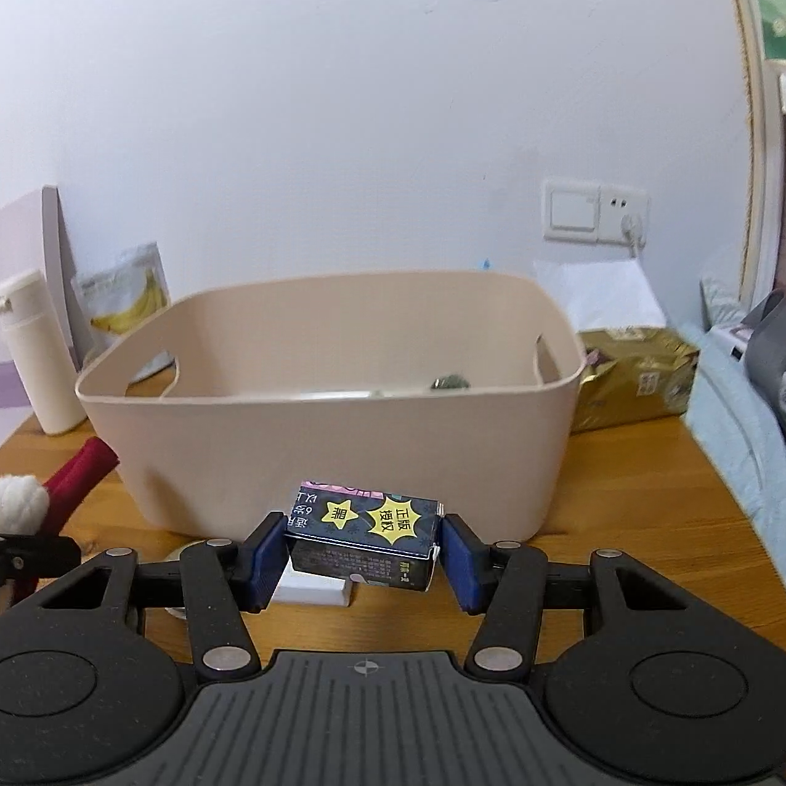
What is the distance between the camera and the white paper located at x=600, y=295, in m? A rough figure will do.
0.37 metres.
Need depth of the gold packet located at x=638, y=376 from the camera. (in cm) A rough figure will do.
31 centimetres.
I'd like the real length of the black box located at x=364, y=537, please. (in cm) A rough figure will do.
4 centimetres.
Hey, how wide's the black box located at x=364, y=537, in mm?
26 millimetres.
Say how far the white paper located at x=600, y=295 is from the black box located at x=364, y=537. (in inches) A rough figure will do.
14 inches.
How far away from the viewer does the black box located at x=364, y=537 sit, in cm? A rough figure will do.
12 centimetres.
